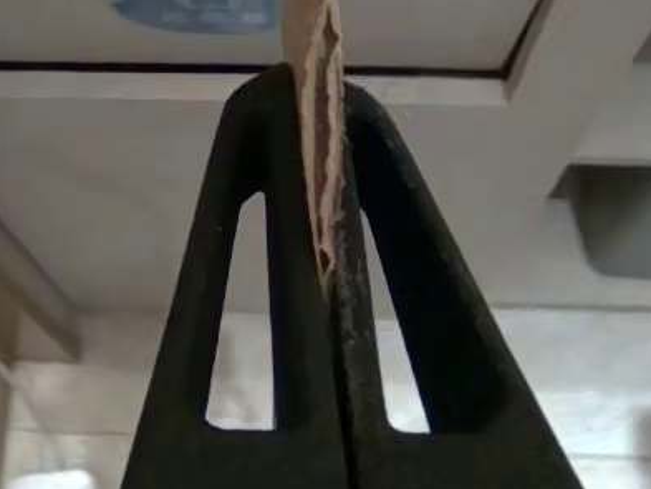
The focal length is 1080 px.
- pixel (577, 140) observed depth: 26.3 inches.
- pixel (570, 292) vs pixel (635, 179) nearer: Pixel (635, 179).
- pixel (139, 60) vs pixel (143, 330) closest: Pixel (139, 60).
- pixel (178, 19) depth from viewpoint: 21.1 inches.
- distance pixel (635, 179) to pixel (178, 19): 20.3 inches.
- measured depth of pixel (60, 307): 41.7 inches.
